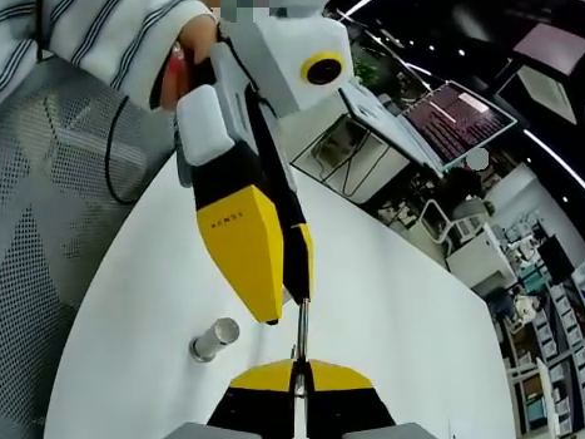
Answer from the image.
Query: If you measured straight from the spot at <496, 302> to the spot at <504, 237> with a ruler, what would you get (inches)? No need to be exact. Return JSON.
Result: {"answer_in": 77}
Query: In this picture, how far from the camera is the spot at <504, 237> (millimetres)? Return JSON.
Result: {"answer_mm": 3905}
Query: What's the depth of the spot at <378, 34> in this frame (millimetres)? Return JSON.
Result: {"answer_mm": 4104}
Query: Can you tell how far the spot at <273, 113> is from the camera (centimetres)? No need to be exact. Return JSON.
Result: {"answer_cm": 17}
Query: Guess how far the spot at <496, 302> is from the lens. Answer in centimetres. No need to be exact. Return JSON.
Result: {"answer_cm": 267}
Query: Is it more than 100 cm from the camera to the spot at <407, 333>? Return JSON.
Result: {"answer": false}
